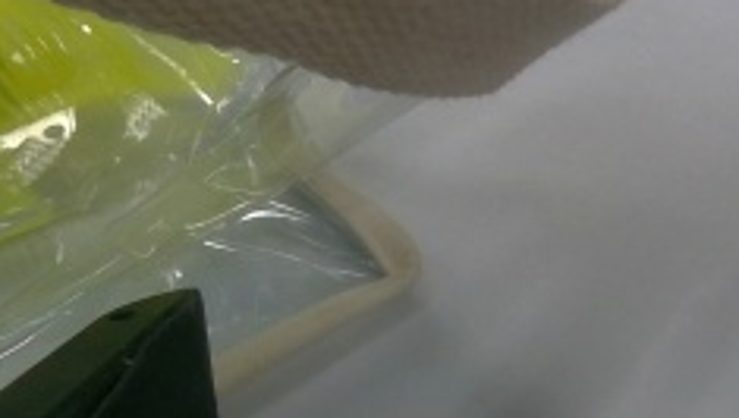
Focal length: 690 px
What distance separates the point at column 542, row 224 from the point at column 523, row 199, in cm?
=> About 1.3 cm.
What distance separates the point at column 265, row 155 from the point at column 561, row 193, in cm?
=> About 10.2 cm.
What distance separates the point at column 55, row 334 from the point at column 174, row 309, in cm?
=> About 9.3 cm.
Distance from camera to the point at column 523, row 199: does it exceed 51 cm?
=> No.
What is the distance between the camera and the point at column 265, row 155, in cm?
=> About 21.5 cm.
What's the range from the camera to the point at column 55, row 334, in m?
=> About 0.162 m.
